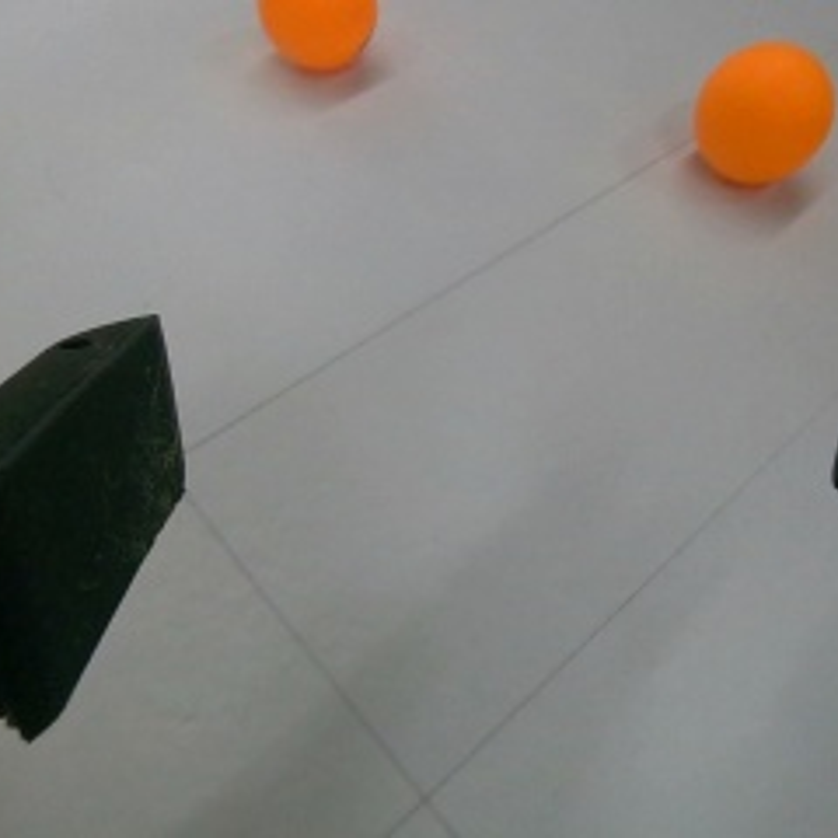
Find the true width of the orange ball near (766, 99). Roughly is fine.
Answer: 0.04 m
